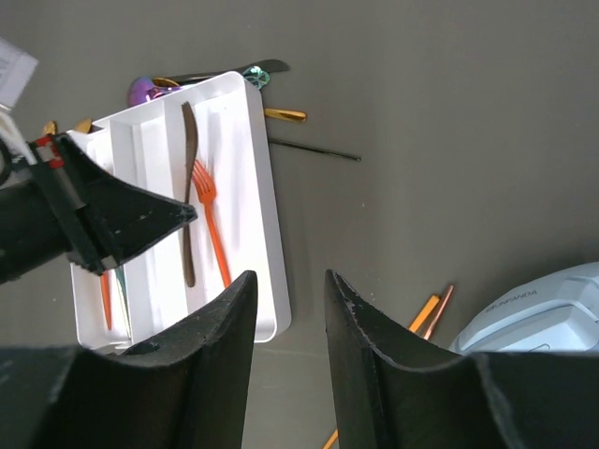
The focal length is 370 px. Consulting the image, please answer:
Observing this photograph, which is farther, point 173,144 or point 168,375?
point 173,144

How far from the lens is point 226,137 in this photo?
0.400 metres

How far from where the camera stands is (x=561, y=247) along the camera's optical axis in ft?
0.950

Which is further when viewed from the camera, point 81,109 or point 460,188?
point 81,109

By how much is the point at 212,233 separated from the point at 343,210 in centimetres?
14.5

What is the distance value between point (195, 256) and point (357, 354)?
359 mm

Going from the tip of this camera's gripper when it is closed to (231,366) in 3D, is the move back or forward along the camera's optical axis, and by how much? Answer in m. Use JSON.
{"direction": "back", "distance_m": 0.060}

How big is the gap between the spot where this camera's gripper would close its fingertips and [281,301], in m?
0.215

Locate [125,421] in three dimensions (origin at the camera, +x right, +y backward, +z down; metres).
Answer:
(-0.020, -0.042, 0.022)

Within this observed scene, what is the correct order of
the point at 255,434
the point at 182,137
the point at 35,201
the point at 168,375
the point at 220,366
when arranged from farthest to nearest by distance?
the point at 182,137 → the point at 255,434 → the point at 35,201 → the point at 220,366 → the point at 168,375

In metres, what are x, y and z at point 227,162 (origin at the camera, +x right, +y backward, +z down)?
(-0.078, -0.399, -0.071)

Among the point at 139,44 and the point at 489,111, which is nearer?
the point at 489,111

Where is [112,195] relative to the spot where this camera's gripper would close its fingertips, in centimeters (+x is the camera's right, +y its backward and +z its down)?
(-13.5, -12.1, -4.4)

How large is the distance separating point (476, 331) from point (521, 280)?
7.8 centimetres

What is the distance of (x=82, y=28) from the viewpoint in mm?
502

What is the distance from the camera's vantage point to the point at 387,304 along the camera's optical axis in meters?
0.338

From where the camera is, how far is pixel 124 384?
4.1 cm

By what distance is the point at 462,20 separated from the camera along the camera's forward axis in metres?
0.323

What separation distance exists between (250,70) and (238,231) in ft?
0.572

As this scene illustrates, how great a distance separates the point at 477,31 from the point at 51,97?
55.2 cm

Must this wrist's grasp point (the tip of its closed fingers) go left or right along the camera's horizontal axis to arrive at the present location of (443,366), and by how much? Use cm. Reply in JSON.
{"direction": "right", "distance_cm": 1.9}

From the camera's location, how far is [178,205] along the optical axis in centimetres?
31.0

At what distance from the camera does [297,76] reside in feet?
1.246

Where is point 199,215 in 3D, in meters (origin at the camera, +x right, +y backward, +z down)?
(-0.111, -0.410, -0.013)

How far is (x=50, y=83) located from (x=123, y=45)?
0.142 meters

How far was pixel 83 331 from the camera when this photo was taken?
0.435 meters

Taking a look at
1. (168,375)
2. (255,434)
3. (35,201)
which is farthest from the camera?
(255,434)
